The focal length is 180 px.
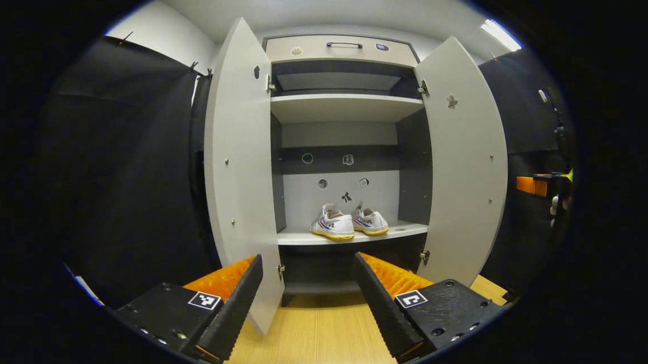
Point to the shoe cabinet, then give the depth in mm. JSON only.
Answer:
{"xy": [341, 50], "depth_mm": 436}

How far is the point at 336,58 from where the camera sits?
1.462ft

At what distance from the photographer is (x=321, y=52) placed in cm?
43.6

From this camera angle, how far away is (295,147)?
0.717 metres

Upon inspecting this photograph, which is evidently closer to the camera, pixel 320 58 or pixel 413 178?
pixel 320 58

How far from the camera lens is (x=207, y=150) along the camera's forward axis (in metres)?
0.192

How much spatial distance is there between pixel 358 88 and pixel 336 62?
0.854 ft

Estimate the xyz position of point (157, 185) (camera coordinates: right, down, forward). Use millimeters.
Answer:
(-848, 27, 627)

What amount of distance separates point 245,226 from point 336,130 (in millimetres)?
588

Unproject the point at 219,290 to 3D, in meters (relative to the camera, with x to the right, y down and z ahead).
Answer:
(-0.064, 0.079, 0.080)

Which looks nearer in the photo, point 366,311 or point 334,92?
point 366,311

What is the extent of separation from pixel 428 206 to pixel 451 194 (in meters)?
0.133

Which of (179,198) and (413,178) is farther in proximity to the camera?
(179,198)

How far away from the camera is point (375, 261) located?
0.428 feet

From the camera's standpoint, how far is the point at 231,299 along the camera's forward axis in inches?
2.82

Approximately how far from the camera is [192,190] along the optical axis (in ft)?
2.990

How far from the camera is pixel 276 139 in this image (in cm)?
61.6

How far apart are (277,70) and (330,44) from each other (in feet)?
0.682
